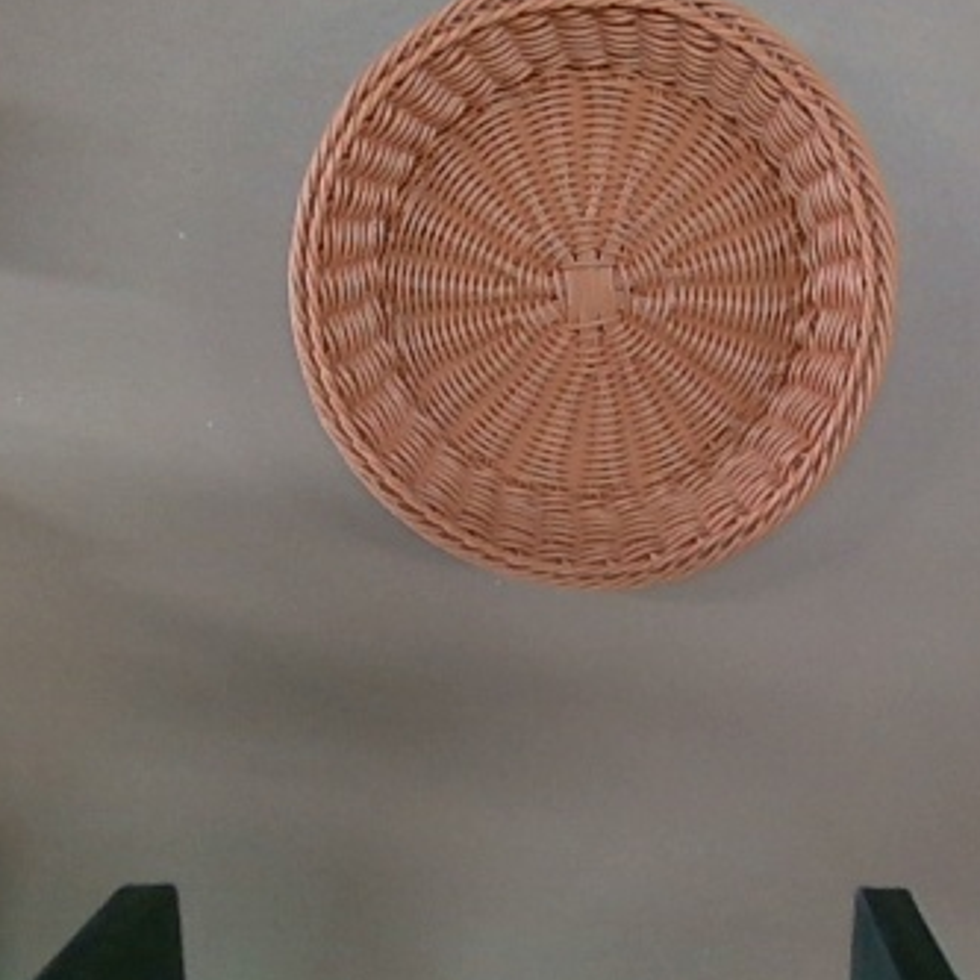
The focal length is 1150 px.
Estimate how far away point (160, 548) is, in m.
0.641
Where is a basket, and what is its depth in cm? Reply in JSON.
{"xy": [593, 257], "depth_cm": 59.0}
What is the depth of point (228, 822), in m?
0.681
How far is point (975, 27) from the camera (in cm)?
57.7
